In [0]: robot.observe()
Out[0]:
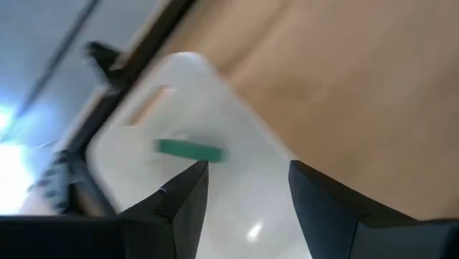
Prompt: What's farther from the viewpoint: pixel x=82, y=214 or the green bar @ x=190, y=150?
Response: pixel x=82, y=214

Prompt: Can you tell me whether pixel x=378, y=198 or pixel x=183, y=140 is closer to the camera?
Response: pixel x=378, y=198

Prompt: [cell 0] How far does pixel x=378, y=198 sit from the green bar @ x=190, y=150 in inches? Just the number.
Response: 7.3

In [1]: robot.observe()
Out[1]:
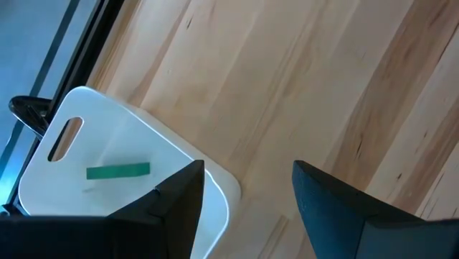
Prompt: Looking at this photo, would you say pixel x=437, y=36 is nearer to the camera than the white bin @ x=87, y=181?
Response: yes

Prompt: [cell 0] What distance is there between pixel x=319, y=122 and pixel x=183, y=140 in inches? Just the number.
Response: 5.9

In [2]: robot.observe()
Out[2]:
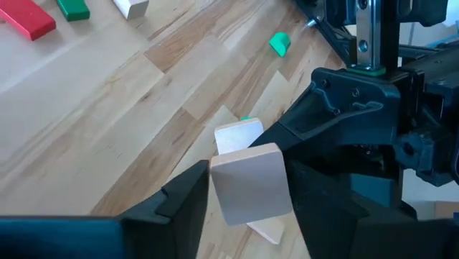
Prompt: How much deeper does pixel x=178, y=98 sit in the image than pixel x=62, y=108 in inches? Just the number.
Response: 2.9

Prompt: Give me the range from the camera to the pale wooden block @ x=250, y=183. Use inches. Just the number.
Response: 3.9

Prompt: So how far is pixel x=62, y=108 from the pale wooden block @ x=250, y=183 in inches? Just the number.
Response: 9.5

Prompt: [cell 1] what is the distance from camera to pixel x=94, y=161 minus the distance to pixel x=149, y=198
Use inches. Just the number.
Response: 8.7

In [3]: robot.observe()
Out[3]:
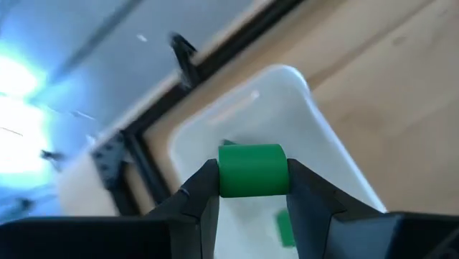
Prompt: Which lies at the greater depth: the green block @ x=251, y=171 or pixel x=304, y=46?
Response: pixel x=304, y=46

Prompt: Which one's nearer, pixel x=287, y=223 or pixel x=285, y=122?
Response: pixel x=287, y=223

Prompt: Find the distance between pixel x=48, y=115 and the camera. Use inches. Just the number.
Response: 68.3

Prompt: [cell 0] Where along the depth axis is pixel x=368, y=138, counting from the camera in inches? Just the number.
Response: 8.4

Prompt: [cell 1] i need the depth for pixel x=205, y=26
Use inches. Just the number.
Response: 10.9

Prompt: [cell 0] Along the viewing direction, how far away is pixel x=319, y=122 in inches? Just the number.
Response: 9.0

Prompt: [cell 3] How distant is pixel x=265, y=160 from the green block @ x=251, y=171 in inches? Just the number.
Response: 0.3

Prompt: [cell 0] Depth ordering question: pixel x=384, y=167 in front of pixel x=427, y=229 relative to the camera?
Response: no

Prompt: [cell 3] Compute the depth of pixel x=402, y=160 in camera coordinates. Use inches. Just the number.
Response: 9.0

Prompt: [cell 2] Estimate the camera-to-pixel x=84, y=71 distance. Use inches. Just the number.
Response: 10.3

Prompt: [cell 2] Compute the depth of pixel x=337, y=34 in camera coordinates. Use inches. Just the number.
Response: 21.3

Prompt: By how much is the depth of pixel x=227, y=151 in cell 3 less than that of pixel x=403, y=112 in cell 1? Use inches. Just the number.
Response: 4.4

